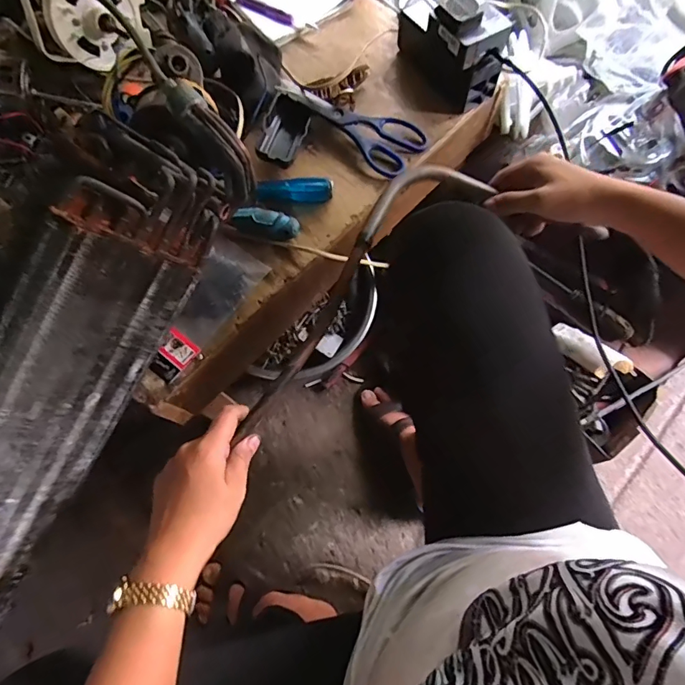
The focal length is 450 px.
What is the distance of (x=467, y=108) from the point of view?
0.604 metres

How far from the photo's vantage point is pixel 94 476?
2.756 ft

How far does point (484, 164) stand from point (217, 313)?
20.66 inches

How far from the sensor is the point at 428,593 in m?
0.380

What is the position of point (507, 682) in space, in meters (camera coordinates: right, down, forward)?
(0.087, 0.179, 0.236)

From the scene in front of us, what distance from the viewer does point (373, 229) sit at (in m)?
0.445

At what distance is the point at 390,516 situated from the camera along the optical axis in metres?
0.753

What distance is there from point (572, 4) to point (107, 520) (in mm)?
1157

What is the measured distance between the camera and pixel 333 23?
2.241 ft

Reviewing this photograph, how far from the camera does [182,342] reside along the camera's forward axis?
19.81 inches

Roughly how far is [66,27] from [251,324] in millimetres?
447

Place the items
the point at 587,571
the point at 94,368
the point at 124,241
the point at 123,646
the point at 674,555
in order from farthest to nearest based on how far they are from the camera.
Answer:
the point at 674,555 > the point at 94,368 > the point at 124,241 > the point at 123,646 > the point at 587,571

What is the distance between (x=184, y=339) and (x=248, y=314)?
0.250 feet

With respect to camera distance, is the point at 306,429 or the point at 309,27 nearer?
the point at 309,27

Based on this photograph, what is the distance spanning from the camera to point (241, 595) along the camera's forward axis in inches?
25.73

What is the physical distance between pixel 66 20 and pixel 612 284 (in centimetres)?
86.0

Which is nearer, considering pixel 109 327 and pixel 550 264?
pixel 109 327

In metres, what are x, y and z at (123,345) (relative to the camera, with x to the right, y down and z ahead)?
(-0.199, 0.003, 0.410)

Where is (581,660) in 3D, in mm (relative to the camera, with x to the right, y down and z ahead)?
(116, 154, 218)

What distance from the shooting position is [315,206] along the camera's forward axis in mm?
567

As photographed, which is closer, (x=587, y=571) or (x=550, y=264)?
(x=587, y=571)

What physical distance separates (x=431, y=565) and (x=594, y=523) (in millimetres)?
158

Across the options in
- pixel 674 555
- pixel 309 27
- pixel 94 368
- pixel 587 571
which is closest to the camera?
pixel 587 571
